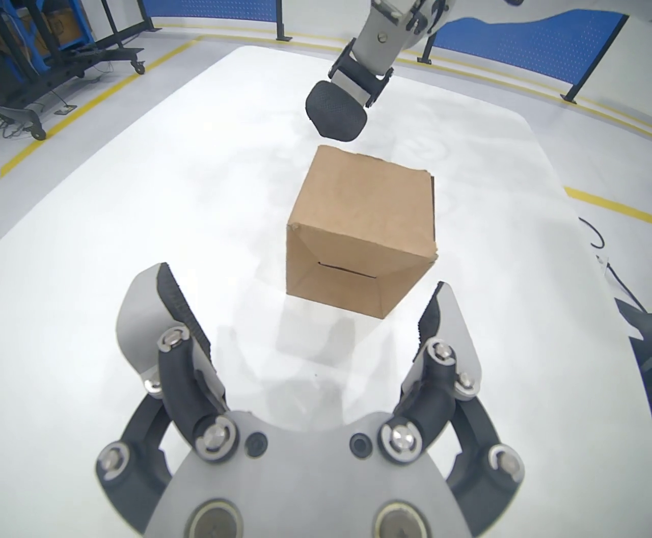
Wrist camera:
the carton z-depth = 130 mm
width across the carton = 80 mm
